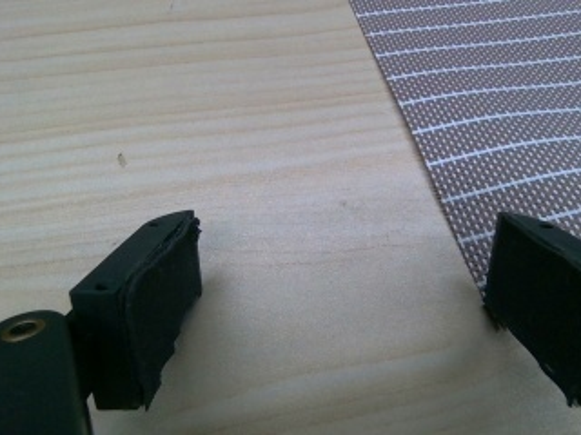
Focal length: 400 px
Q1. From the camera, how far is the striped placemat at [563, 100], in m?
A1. The picture puts the striped placemat at [563, 100] at a depth of 0.131 m.

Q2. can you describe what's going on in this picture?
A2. the camera is looking down at a pale wooden surface with visible grain. a brown and white striped woven-looking mat covers the top right area, and black gripper fingers stick in from the lower left and right edges. nothing is being held between the fingers.

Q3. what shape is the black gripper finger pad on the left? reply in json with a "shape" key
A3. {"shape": "rectangular block"}

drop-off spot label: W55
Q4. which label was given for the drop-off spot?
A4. the drop-off spot label is W55.

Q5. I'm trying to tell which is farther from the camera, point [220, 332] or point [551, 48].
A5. Between point [220, 332] and point [551, 48], the object deeper in the scene is point [551, 48].

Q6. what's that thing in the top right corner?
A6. it's a woven-looking mat with light stripes, like a placemat.

